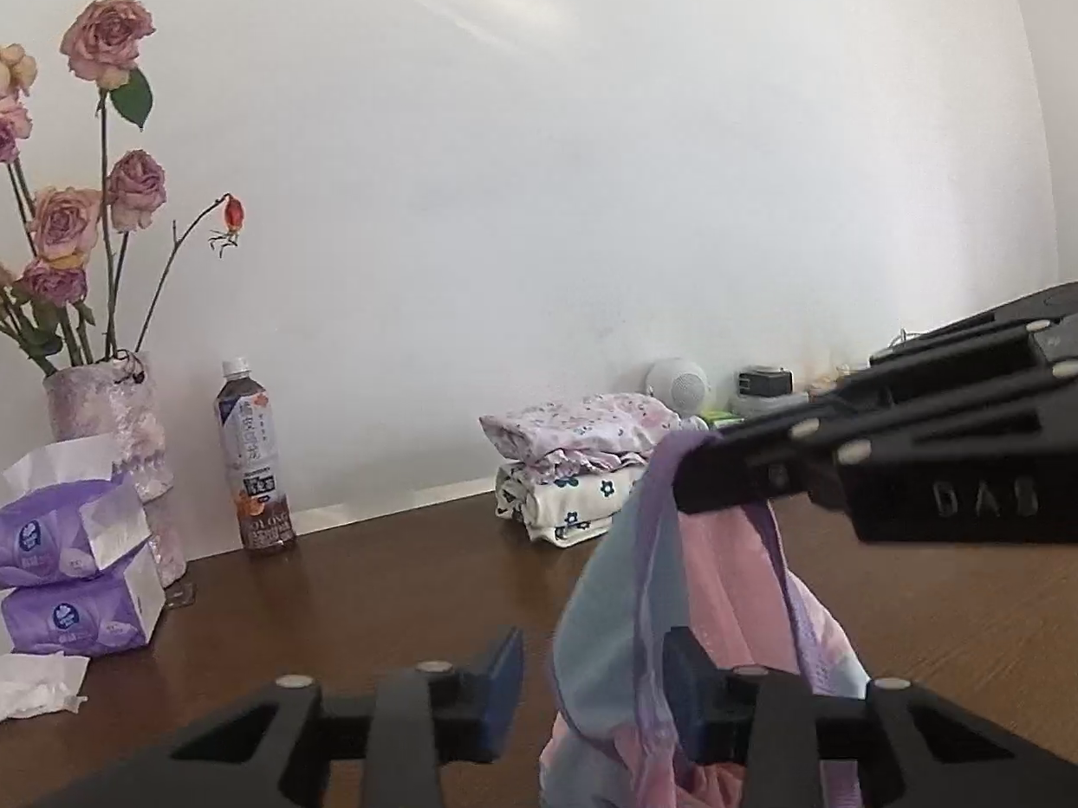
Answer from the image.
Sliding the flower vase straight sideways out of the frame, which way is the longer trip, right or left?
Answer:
Right
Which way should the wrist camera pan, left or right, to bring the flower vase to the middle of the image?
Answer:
Left
